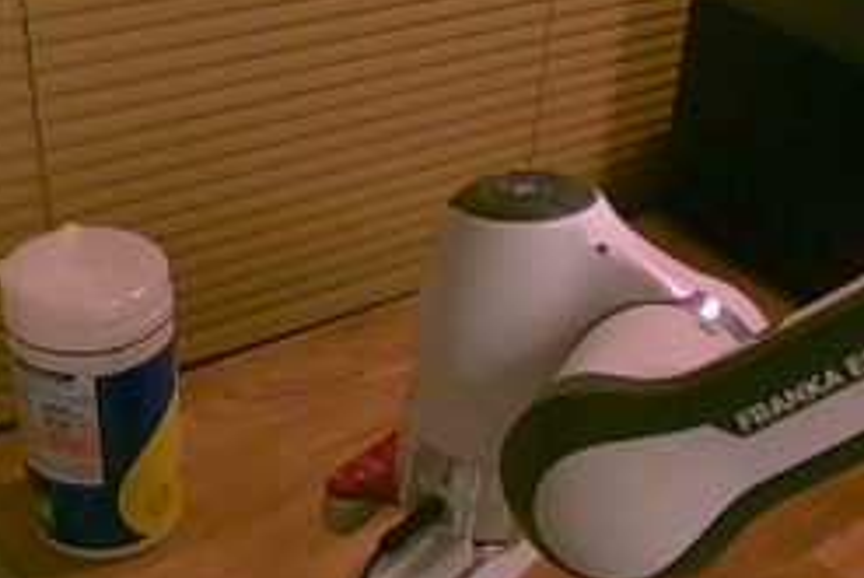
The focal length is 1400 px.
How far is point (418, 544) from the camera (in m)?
0.695
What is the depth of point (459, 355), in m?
0.660
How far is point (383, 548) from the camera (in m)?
0.670
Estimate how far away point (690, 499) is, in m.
0.559
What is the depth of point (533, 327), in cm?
64.7
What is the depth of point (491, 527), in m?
0.703
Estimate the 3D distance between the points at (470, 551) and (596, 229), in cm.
18.6
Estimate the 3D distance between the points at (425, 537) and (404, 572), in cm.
2.5
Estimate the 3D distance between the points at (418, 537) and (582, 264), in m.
0.160
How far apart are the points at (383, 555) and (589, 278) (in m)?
0.165
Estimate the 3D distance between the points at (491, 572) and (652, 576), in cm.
19.3
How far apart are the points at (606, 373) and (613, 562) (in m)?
0.079
